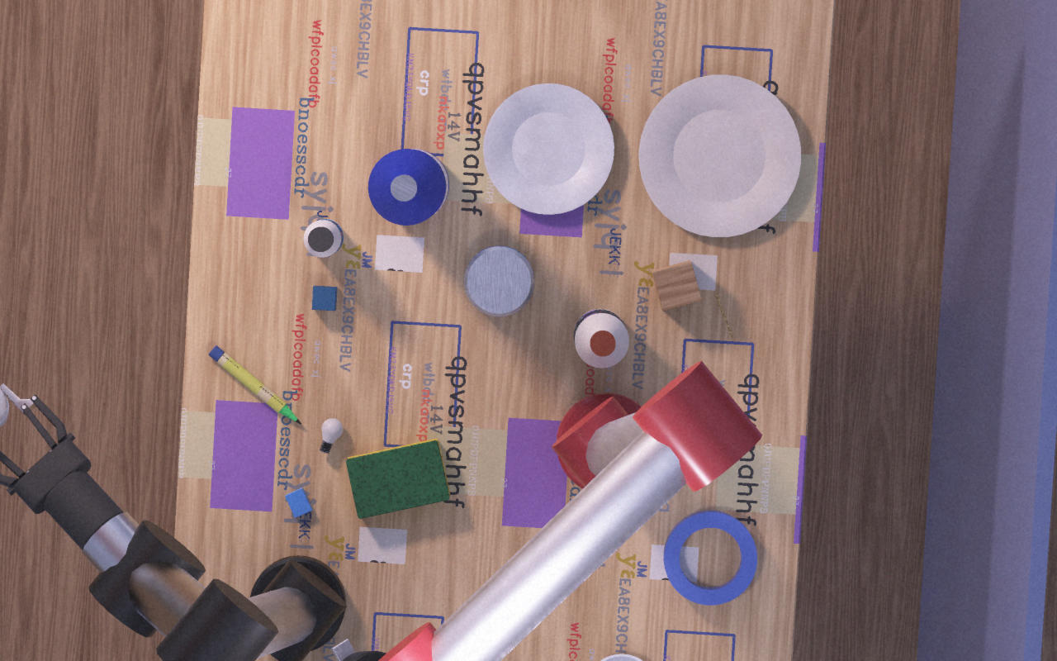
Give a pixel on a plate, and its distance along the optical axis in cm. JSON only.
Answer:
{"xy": [548, 149], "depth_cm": 432.8}

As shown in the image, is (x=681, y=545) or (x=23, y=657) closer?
(x=681, y=545)

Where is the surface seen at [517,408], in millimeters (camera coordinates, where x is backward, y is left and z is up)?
(-4349, 14, -95)

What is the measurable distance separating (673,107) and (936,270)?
3.455 feet

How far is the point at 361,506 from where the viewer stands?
4323 millimetres

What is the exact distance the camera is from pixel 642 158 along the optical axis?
4.317 metres

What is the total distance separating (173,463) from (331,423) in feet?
3.277

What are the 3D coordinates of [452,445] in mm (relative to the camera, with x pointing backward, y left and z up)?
(-4351, 93, -140)

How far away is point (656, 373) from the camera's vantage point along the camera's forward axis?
14.259ft

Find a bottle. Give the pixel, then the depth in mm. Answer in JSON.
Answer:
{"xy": [408, 186], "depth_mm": 4024}

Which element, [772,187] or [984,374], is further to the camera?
[984,374]

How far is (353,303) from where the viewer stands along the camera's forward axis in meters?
4.342

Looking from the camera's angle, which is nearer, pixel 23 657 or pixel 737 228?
pixel 737 228

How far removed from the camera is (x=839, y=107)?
5.250 meters

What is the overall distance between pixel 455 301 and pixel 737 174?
0.376 metres

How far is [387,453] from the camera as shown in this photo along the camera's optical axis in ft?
14.171

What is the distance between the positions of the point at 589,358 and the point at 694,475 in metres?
0.509

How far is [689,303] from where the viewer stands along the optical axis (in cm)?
429.3

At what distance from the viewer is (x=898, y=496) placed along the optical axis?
207.88 inches
